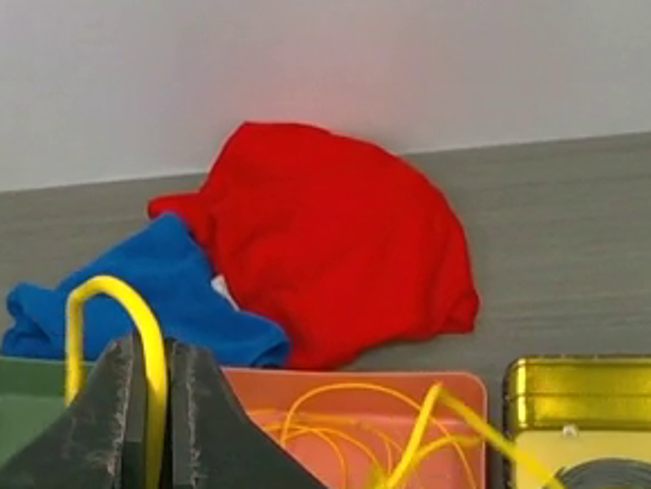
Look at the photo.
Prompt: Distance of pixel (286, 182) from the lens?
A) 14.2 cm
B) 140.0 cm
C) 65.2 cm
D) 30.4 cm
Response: C

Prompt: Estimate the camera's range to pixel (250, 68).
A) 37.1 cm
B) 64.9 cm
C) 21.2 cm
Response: B

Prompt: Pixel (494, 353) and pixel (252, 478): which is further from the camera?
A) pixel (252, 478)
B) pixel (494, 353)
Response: B

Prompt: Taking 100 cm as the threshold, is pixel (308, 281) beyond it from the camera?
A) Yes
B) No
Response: B

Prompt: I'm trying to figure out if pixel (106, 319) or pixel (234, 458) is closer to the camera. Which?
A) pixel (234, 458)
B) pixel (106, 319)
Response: A

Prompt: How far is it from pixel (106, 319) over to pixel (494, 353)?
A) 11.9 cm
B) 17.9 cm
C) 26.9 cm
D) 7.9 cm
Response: C

